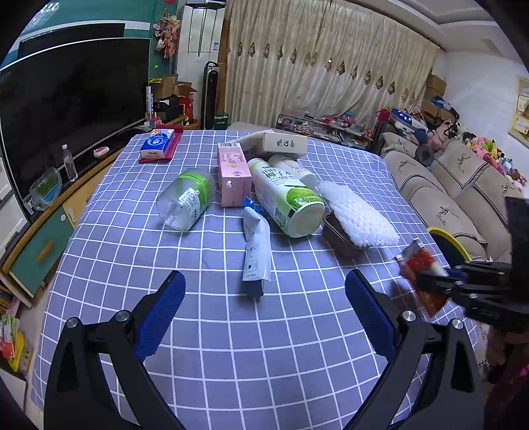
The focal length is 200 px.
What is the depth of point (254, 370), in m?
0.135
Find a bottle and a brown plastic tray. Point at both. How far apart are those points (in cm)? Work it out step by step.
Bottle: at (281, 161), depth ≈ 32.3 cm
Brown plastic tray: at (335, 233), depth ≈ 23.9 cm
Gap across the image ≈ 12.5 cm
Depth gap = 32.3 - 23.9 = 8.4 cm
Distance = √(gap across the image² + depth gap²) = √(12.5² + 8.4²) = 15.1 cm
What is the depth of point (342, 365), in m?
0.143
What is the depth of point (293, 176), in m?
0.273
